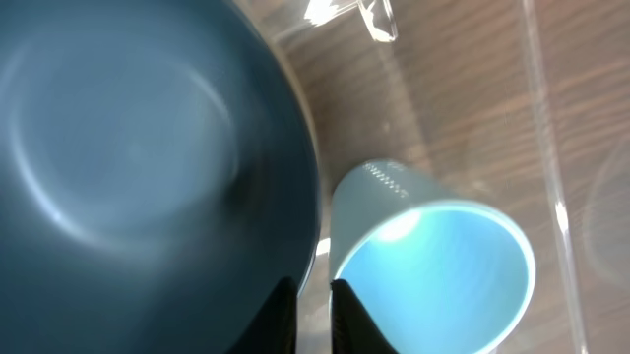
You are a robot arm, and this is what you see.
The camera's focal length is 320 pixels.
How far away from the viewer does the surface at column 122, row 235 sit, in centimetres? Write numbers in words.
Eighteen centimetres.
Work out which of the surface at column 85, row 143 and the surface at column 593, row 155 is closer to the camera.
The surface at column 85, row 143.
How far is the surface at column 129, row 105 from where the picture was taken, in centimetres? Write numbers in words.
Sixteen centimetres.
